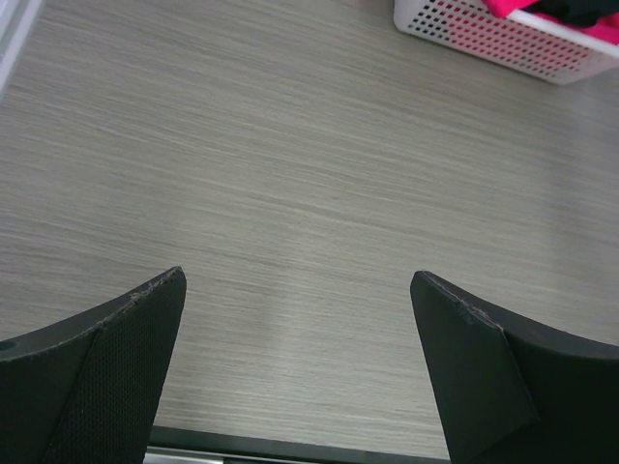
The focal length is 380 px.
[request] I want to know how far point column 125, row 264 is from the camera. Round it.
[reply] about 35 centimetres
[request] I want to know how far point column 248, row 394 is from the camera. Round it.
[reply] about 35 centimetres
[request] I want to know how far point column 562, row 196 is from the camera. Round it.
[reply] about 49 centimetres
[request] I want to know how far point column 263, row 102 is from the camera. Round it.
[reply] about 42 centimetres
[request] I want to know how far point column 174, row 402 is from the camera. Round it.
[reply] about 33 centimetres
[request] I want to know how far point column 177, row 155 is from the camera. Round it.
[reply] about 39 centimetres
